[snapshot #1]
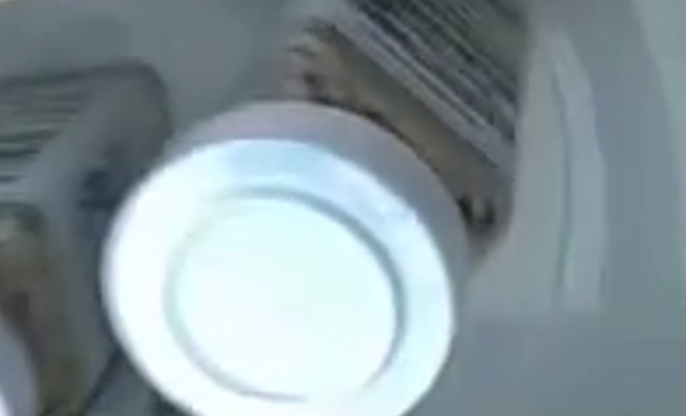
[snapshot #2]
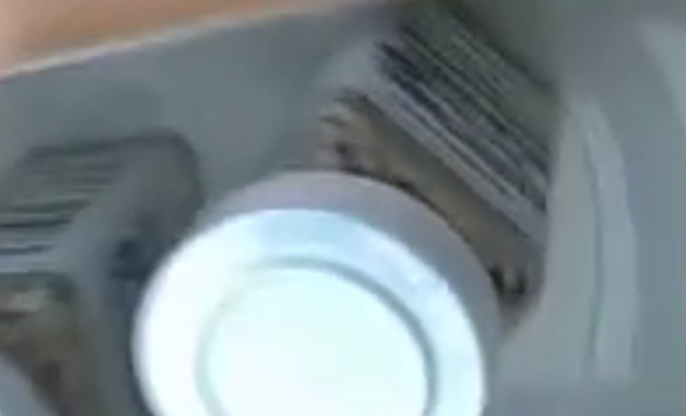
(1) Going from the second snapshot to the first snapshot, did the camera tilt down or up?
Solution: down
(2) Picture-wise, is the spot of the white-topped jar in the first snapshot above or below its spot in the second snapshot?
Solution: above
